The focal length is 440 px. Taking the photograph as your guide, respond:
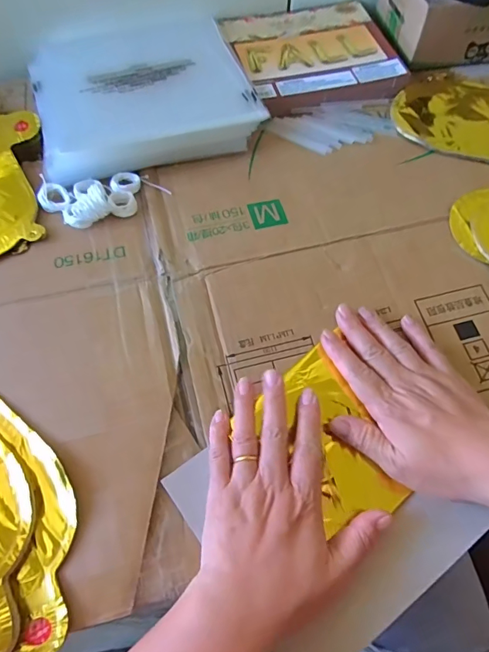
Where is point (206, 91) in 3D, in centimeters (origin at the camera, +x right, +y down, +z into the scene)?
(-4.1, -25.5, 47.3)

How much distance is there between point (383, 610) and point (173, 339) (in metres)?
0.250

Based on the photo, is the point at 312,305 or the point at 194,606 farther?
the point at 312,305

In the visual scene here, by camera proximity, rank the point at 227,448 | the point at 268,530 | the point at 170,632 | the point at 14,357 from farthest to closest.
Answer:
1. the point at 14,357
2. the point at 227,448
3. the point at 268,530
4. the point at 170,632

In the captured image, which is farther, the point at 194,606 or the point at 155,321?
the point at 155,321

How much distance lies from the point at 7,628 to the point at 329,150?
48.5cm

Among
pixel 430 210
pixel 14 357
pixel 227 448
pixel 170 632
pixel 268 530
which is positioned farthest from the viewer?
pixel 430 210

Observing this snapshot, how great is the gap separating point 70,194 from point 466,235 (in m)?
0.383

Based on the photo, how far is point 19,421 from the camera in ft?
1.088

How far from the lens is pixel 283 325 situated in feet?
1.223

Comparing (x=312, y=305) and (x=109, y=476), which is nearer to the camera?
(x=109, y=476)

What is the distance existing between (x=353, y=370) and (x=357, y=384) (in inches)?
0.42

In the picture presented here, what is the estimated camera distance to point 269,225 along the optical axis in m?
0.420

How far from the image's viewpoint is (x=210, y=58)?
505 millimetres

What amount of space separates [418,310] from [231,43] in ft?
1.317

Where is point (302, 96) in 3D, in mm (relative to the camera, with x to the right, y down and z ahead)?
(66, -259, 492)

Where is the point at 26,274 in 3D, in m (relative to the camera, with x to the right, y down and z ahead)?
(-0.197, -0.047, 0.395)

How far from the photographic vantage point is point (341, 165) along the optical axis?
0.455 metres

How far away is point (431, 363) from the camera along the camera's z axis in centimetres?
34.2

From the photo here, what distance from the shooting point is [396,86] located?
0.511 m

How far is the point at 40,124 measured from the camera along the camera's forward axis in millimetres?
464

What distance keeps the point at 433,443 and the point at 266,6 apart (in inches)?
22.96

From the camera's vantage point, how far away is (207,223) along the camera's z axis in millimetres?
422
